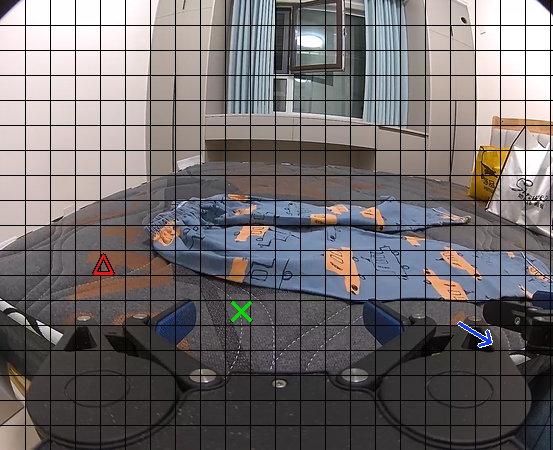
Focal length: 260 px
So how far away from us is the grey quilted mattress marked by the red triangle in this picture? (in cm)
26.2

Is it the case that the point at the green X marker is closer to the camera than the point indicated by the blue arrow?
nope

